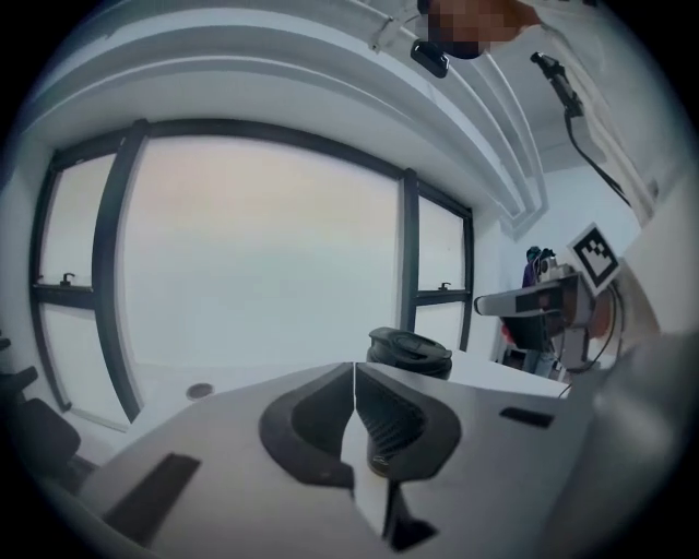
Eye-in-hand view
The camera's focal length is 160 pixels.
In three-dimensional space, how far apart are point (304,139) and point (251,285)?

83.9 cm

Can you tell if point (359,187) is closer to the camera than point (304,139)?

No

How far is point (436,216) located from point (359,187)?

72.6 cm

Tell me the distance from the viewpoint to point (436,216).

125.0 cm

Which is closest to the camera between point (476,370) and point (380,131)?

Point (476,370)

